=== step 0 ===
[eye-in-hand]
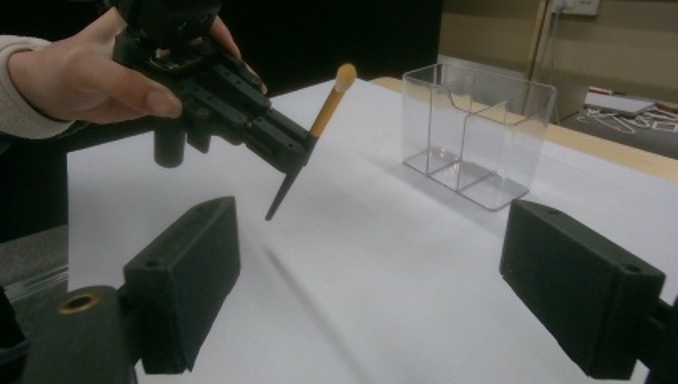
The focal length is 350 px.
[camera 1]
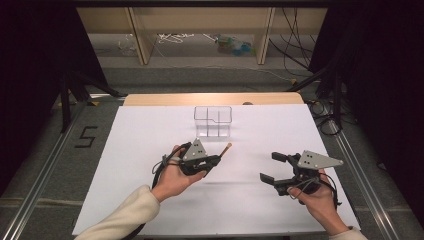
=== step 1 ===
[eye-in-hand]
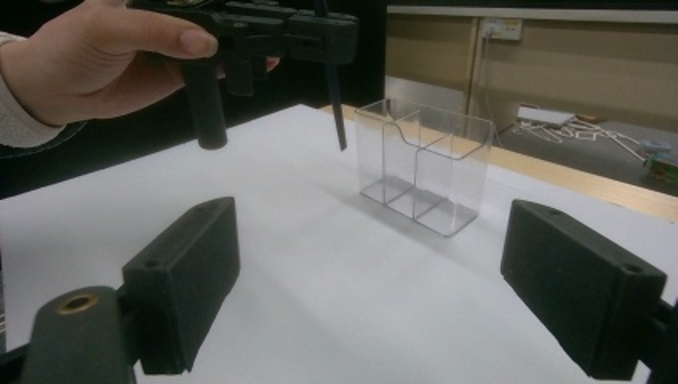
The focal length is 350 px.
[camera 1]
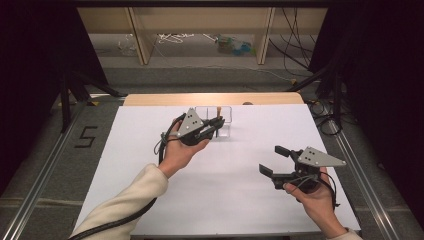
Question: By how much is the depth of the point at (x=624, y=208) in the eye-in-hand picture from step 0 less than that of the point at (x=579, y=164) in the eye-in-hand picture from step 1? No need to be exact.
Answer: 136 cm

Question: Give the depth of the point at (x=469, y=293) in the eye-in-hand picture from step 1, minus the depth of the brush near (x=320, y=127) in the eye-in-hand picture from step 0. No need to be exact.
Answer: 7 cm

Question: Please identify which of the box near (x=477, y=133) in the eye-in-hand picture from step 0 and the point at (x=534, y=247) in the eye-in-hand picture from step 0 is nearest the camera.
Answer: the point at (x=534, y=247) in the eye-in-hand picture from step 0

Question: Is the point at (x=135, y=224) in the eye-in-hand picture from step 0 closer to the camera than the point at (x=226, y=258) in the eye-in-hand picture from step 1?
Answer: no

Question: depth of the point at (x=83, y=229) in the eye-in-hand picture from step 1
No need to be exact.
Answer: 39 cm

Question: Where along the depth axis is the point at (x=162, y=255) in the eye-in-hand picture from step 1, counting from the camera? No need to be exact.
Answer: 7 cm

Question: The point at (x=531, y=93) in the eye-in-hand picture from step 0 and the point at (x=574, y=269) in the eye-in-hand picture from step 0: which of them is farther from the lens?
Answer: the point at (x=531, y=93) in the eye-in-hand picture from step 0

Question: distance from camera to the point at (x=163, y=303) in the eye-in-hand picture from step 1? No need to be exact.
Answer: 7 cm

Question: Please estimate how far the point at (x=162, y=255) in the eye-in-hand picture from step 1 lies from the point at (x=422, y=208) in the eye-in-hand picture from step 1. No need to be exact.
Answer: 30 cm

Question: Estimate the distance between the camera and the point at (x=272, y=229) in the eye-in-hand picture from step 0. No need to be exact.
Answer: 32 cm

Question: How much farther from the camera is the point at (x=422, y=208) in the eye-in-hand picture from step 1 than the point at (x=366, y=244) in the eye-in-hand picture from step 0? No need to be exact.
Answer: 5 cm

